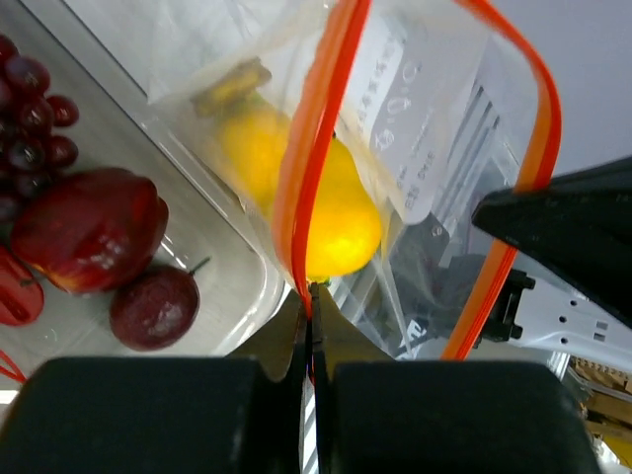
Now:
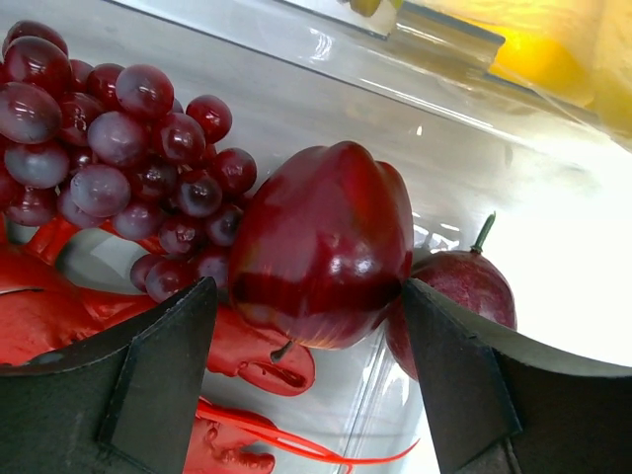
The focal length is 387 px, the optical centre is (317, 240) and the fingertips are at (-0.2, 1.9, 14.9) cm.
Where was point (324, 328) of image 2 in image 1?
[76, 272]
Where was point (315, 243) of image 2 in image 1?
[97, 222]
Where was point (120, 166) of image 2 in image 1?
out of view
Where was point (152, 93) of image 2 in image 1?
[33, 80]
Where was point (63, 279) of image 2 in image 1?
out of view
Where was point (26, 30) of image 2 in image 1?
out of view
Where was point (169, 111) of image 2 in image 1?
[39, 96]
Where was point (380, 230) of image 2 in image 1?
[141, 235]
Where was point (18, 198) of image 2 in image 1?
out of view
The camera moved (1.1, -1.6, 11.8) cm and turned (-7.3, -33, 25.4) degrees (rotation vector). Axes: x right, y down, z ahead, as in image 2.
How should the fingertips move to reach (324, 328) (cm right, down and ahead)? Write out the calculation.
Match in image 1: (76, 272)
Lens distortion: small
With the camera's turn undone = (76, 272) rotated by (7.3, 33, -25.4) degrees = (340, 262)
Parallax in y = 262 − 328 = -66 px
Pixels from centre = 262 − 240 = 22 px
Depth = (focal length × move down − pixels from centre × move ahead) ÷ parallax = (387 × (-1.6) − 22 × 11.8) ÷ (-66) = (-619.2 − 259.6) ÷ (-66) = -878.8 ÷ (-66) = 13.3 cm
Right of the camera = (x − centre x) × depth ÷ focal length = (324 − 317) × 13.3 ÷ 387 = 0.2 cm
Down from the camera = (y − centre y) × depth ÷ focal length = (328 − 240) × 13.3 ÷ 387 = 3.0 cm
Offset = (right, down, depth) − fingertips = (0.2, 3.0, 13.3) − (-0.2, 1.9, 14.9) = (0.4, 1.1, -1.6) cm
Between the fingers? yes
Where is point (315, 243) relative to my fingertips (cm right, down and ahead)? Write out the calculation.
Match in image 1: (97, 222)
Lens distortion: small, but the parallax is too slight for a reliable depth
Depth by eye ≈ 13.2 cm
Right of the camera = (x − centre x) × depth ÷ focal length = (315 − 317) × 13.2 ÷ 387 = -0.1 cm
Down from the camera = (y − centre y) × depth ÷ focal length = (243 − 240) × 13.2 ÷ 387 = 0.1 cm
Offset = (right, down, depth) − fingertips = (-0.1, 0.1, 13.2) − (-0.2, 1.9, 14.9) = (0.1, -1.8, -1.7) cm
Between the fingers? no
